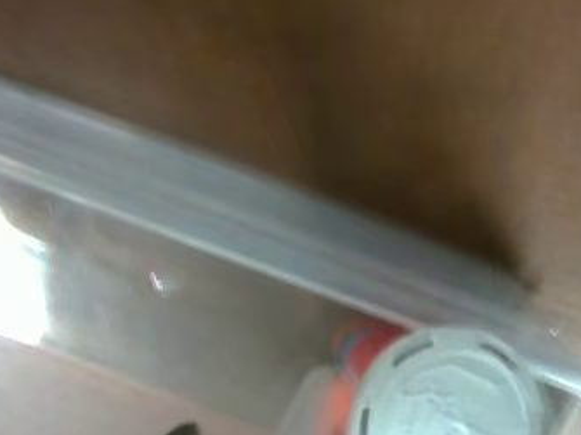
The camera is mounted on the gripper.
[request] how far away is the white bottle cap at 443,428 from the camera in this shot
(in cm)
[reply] Roughly 12.4 cm from the viewpoint.
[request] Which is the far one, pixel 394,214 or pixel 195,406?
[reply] Pixel 195,406, by depth.
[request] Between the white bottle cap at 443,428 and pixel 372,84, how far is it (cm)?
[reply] It comes to 13.8 cm.
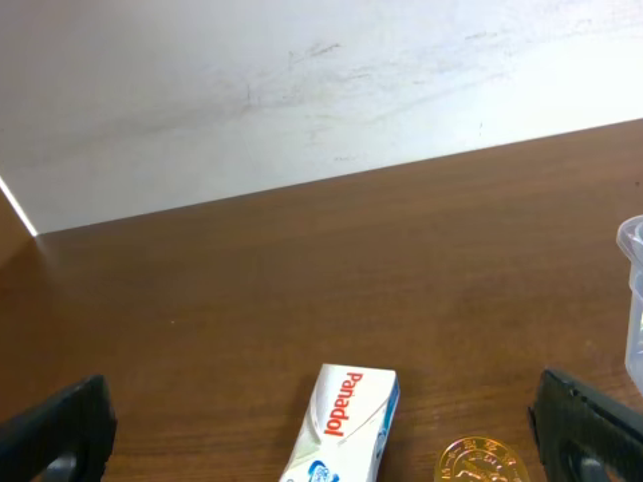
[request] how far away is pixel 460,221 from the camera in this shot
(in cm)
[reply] Roughly 45.4 cm from the viewpoint.
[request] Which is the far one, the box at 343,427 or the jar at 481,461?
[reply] The box, by depth.
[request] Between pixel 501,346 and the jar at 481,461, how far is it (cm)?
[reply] It comes to 13.0 cm.
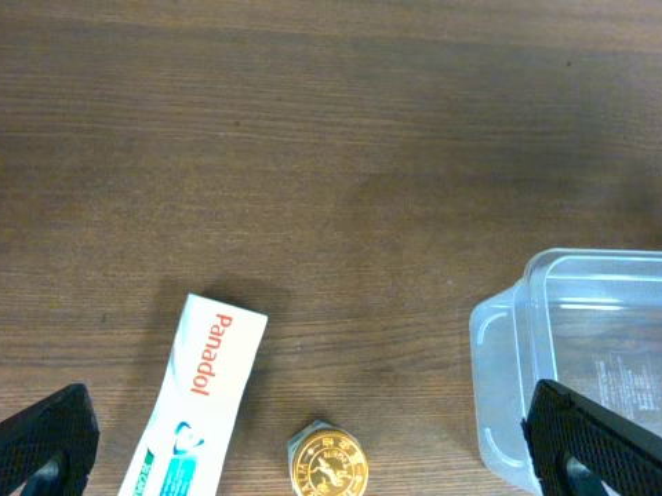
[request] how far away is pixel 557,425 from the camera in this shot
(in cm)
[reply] Roughly 8.6 cm from the viewpoint.
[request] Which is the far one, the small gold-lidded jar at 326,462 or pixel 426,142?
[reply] Pixel 426,142, by depth.
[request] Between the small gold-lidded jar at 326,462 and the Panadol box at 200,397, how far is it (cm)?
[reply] It comes to 7.7 cm.
